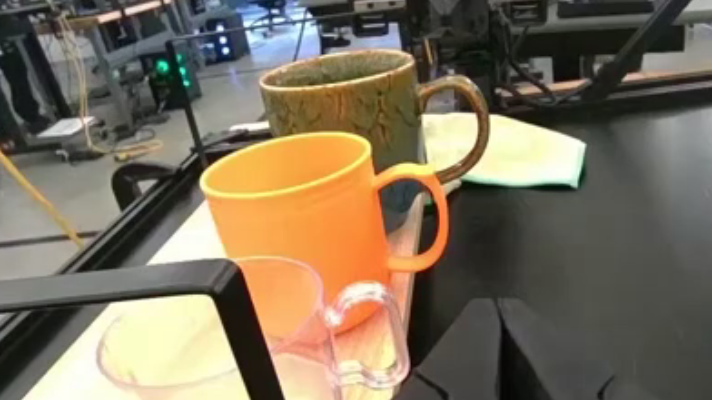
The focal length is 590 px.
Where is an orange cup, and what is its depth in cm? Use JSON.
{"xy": [324, 222], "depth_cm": 27.0}
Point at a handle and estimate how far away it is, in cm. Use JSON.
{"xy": [400, 264], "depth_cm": 31.5}
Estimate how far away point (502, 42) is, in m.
0.703
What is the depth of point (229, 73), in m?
4.848
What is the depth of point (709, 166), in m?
0.534
